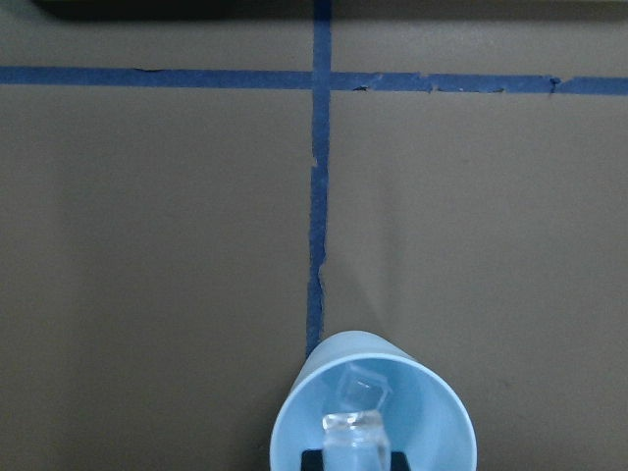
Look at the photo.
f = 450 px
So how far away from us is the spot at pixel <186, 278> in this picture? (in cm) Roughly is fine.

25

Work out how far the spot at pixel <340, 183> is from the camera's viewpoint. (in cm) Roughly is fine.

25

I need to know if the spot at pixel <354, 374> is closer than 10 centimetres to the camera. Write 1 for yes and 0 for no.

0

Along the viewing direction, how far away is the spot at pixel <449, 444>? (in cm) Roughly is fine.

18

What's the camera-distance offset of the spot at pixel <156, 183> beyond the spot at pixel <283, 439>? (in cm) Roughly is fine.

7

